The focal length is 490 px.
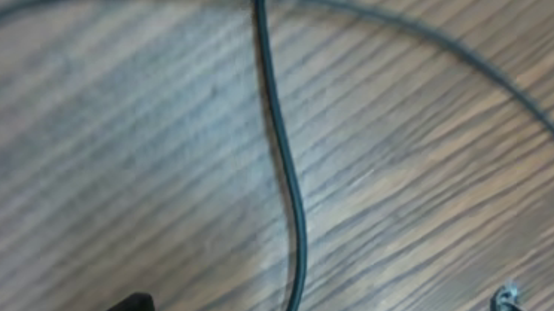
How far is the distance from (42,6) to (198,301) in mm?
128

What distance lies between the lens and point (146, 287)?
188 millimetres

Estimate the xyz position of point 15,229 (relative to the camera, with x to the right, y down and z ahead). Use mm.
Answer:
(-94, 27, 184)

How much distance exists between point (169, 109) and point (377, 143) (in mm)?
87

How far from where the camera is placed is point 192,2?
20.3 cm

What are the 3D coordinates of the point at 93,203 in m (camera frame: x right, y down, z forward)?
(-0.068, 0.018, 0.189)

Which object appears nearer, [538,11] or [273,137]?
[273,137]

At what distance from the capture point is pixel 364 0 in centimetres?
21.3

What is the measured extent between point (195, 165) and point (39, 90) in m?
0.064

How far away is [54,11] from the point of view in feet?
0.640

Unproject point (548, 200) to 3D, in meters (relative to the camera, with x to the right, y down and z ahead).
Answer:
(0.127, 0.021, 0.214)

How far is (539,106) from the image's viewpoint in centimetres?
21.9

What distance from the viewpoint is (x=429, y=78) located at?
21.3 centimetres

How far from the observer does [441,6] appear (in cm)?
21.8

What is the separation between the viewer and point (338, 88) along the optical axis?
0.207 metres

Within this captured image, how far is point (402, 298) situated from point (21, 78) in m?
0.173

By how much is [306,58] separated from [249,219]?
0.235 ft

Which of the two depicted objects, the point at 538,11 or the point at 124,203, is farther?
the point at 538,11

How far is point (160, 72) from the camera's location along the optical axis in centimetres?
19.8

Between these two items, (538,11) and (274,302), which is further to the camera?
(538,11)

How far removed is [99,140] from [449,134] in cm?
14.6
